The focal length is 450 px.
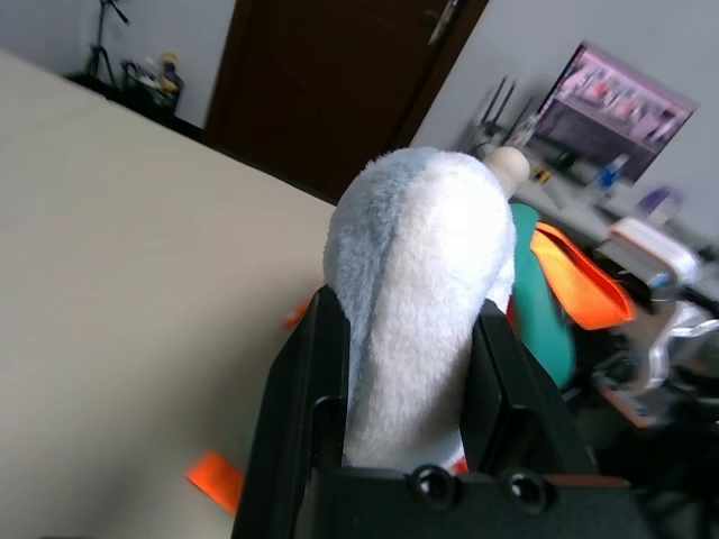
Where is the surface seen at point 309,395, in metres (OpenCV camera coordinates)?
(-0.009, 0.023, 0.081)

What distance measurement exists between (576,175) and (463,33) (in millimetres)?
785

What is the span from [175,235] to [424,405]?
0.467 m

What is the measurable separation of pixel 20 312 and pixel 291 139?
1.968m

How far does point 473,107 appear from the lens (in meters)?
2.005

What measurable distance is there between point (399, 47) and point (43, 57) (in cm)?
147.5

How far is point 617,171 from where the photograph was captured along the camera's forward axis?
191.2cm

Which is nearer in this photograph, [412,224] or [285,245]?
[412,224]

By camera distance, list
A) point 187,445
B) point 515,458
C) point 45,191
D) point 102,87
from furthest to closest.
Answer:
1. point 102,87
2. point 45,191
3. point 187,445
4. point 515,458

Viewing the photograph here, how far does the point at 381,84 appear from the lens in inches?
78.61

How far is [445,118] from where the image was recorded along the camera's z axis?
204.7cm

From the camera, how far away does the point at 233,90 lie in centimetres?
208.1

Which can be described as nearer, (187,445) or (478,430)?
(478,430)

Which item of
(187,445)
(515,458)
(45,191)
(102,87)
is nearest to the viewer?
(515,458)

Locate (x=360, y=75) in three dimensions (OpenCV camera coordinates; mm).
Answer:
(3, -879, 1982)

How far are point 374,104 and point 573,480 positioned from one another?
7.048 feet

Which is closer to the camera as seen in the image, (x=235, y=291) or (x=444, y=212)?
(x=444, y=212)

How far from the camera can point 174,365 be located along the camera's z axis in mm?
381

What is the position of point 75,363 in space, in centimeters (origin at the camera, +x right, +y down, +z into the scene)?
(-22.3, 7.2, 34.6)

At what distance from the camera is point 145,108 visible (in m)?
2.053

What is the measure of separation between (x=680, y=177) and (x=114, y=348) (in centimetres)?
245.7

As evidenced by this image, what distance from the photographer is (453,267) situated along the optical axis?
0.102 meters

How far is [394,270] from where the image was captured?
103 millimetres
